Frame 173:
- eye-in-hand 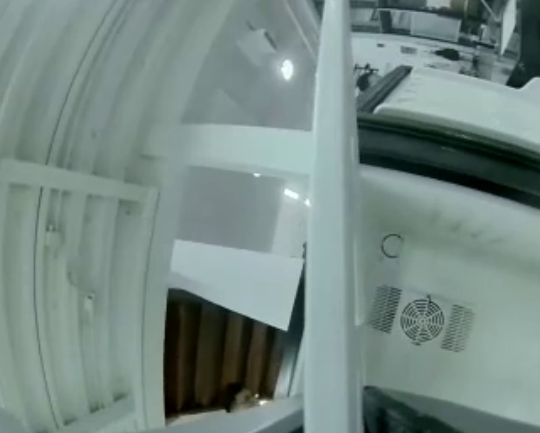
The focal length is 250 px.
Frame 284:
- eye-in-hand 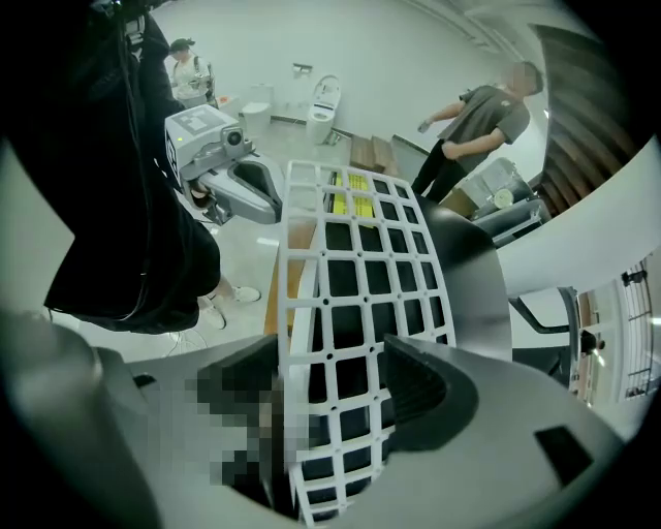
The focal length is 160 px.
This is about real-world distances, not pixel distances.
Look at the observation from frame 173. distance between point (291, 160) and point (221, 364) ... 2.27 meters
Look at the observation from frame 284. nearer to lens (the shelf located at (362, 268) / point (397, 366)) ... point (397, 366)
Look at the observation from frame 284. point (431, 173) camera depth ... 1.07 meters
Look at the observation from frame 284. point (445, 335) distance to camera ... 0.11 meters
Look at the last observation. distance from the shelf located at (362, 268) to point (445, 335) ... 0.10 meters
